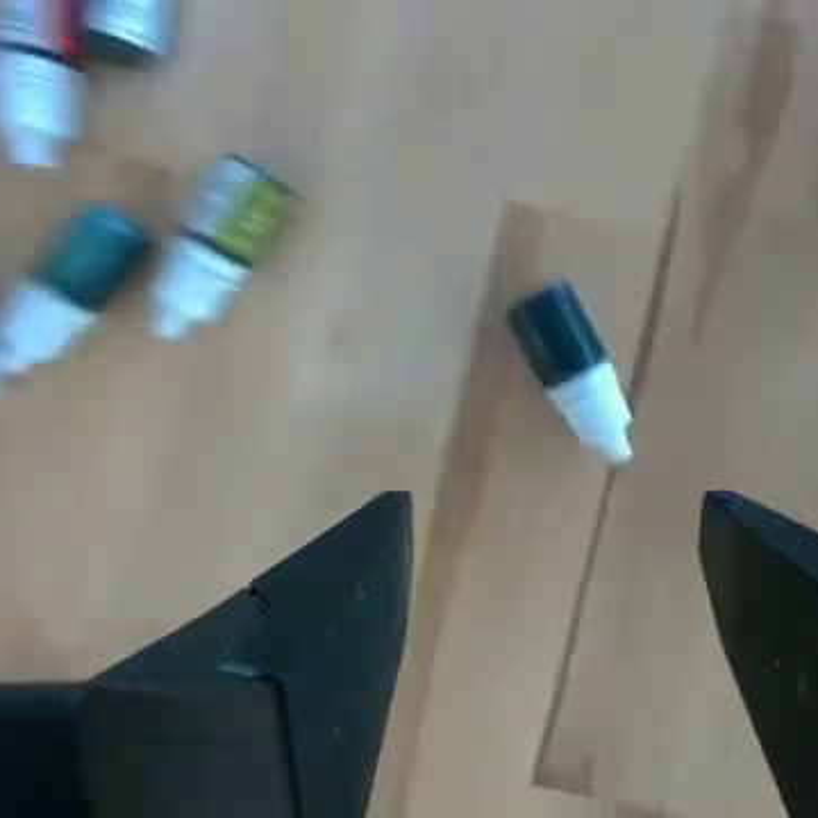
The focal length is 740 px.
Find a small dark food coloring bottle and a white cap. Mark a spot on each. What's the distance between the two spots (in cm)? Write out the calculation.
Small dark food coloring bottle: pixel (560, 341), depth ≈ 18.4 cm
White cap: pixel (44, 321), depth ≈ 17.9 cm
Gap in the image plane ≈ 12.6 cm
Depth gap = 18.4 − 17.9 = 0.5 cm
Distance = √(gap in the image plane² + depth gap²) = √(12.6² + 0.5²) = 12.6 cm
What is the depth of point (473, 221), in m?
0.20
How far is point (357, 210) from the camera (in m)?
0.20
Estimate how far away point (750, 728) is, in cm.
20.6
